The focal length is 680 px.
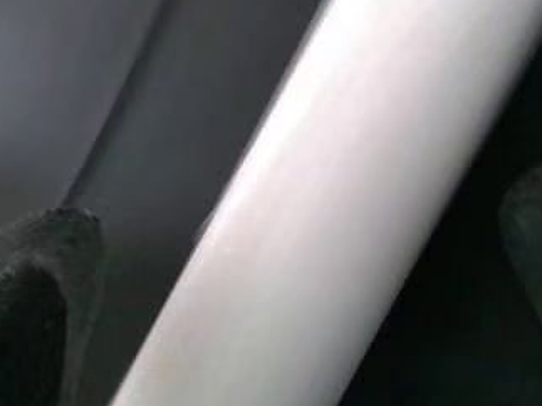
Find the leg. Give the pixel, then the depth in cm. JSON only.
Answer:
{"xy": [391, 124], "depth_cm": 10.0}

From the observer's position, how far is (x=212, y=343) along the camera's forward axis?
0.106 metres

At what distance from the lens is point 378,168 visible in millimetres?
100

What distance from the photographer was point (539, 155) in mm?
102

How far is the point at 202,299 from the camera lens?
0.108m

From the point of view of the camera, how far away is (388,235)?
10.2 cm

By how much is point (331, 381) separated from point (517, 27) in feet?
0.194

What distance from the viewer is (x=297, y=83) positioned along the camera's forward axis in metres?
0.108

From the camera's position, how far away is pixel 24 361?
0.074 meters

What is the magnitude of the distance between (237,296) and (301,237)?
13mm

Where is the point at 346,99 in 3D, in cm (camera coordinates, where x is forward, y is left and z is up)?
(10.1, -1.1, 1.6)

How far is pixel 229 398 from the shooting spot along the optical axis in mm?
105

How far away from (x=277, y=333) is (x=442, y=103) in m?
0.042

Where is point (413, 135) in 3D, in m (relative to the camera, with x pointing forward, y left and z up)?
(0.100, -0.021, 0.010)

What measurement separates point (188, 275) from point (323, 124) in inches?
1.30
